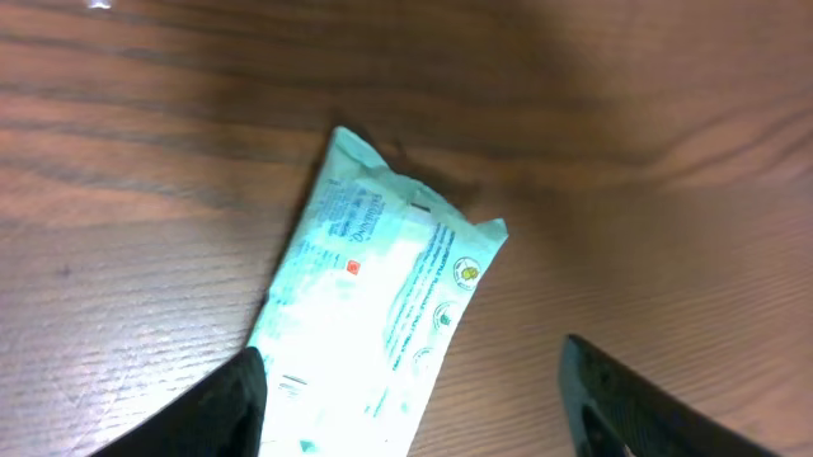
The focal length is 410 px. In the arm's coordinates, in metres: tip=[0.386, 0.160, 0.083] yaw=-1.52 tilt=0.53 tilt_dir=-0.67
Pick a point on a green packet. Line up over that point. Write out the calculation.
Green packet: pixel (388, 259)
Where the gripper would land: (340, 311)
Error right in the picture ≈ 0.017 m
Error up in the picture ≈ 0.020 m
Picture right, in the arm's axes = (cos(yaw), sin(yaw)) = (cos(-1.52), sin(-1.52)) = (0.051, -0.999)
Picture up, in the arm's axes = (-sin(yaw), cos(yaw)) = (0.999, 0.051)
Move = error right * picture right + error up * picture up = 0.017 * (0.051, -0.999) + 0.020 * (0.999, 0.051) = (0.021, -0.016) m
New position = tip + move = (0.386, 0.160) + (0.021, -0.016) = (0.407, 0.144) m
Distance to move = sqrt(0.021^2 + (-0.016)^2) = 0.026 m
Lined up already (within 0.02 m)? 0.026 >= 0.02, so no
